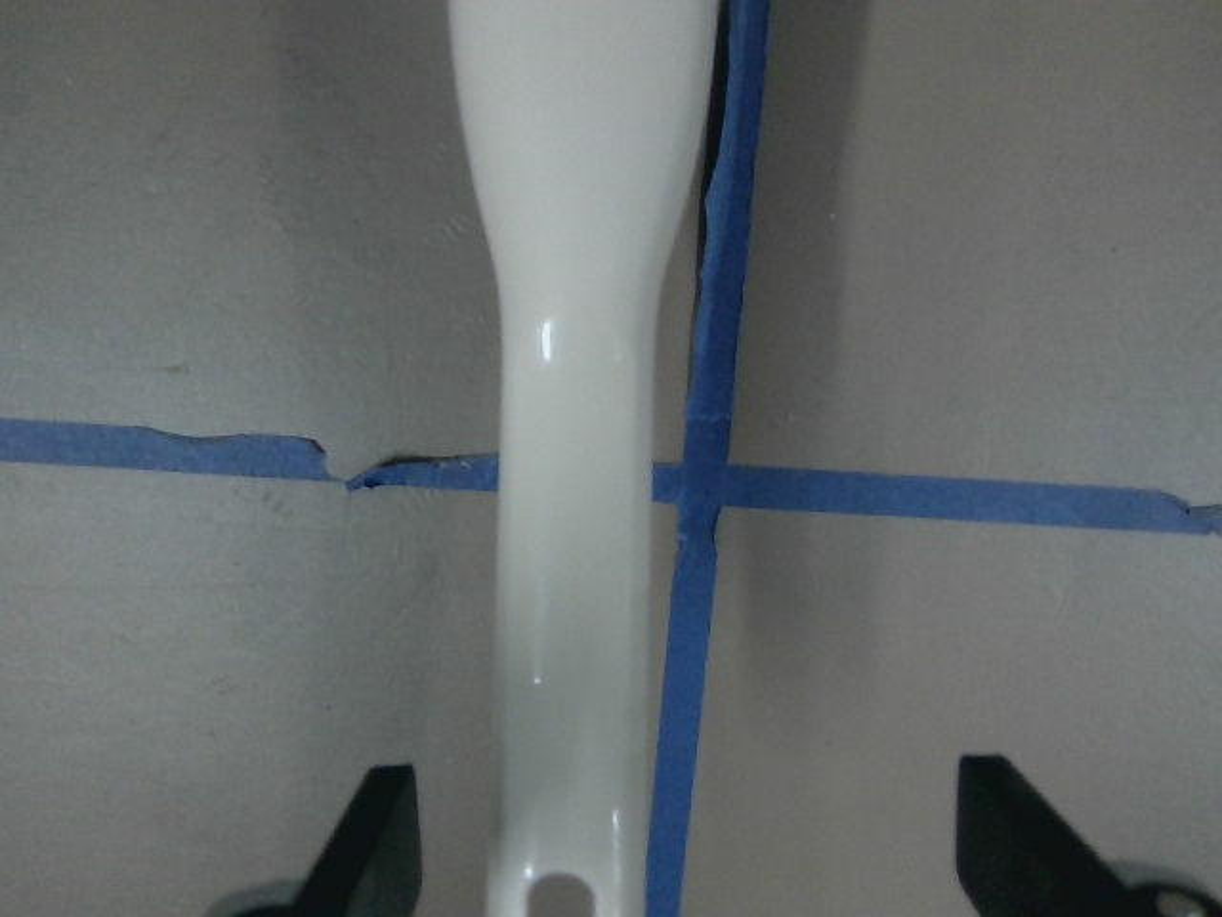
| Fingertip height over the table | 51 mm |
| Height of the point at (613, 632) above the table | 72 mm |
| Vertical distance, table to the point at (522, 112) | 55 mm |
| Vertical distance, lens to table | 187 mm |
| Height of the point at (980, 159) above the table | 0 mm |
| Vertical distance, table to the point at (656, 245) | 54 mm |
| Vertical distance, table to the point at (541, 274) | 57 mm |
